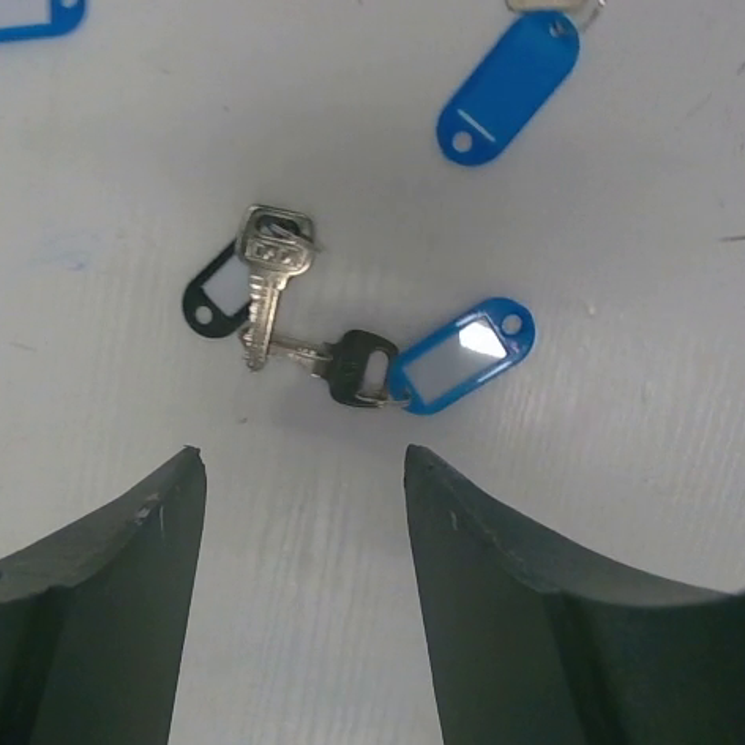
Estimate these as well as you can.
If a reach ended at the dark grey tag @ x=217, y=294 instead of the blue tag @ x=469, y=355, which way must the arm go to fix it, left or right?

right

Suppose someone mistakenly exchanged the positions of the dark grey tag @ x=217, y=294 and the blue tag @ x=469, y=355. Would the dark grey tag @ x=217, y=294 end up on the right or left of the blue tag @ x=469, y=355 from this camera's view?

right

